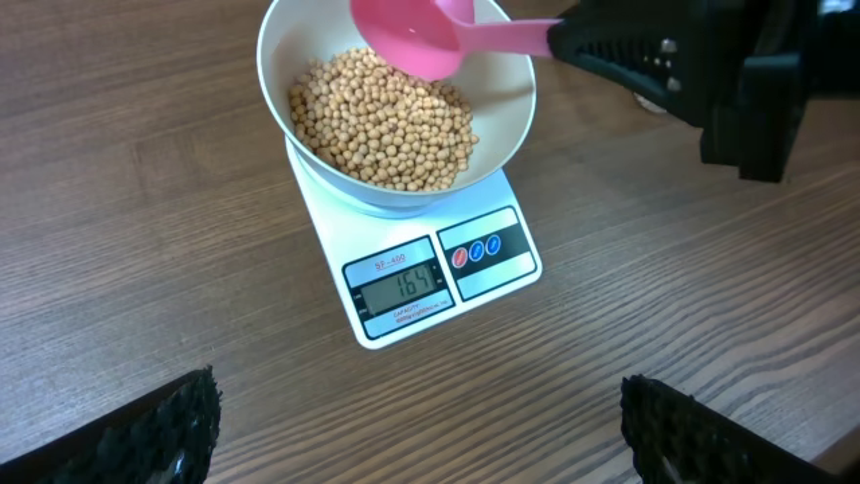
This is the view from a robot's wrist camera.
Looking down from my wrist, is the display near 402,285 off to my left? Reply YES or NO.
YES
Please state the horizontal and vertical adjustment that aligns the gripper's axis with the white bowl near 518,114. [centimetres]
The in-plane displacement from the gripper axis to the white bowl near 518,114 amounts to 5.6 centimetres right and 2.2 centimetres up.
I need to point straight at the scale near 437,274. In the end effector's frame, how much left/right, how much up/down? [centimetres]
To line the gripper up with the scale near 437,274 in its own frame, it should move 0.4 centimetres right and 8.8 centimetres down.
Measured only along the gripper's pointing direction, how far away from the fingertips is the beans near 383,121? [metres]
The remaining forward travel before the fingers are even with the beans near 383,121 is 0.236 metres.
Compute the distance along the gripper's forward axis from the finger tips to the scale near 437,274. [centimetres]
The fingertips would draw level with the scale near 437,274 after a forward move of 20.4 centimetres.
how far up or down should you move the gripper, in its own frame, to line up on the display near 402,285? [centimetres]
In the gripper's own frame, the vertical correction needed to align with the display near 402,285 is 9.2 centimetres down.
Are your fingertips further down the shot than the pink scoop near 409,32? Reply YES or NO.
YES.
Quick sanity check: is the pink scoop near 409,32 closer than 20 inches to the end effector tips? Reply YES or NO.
YES
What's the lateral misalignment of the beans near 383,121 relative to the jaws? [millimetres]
The left-right offset of the beans near 383,121 with respect to the end effector is 33 millimetres left.
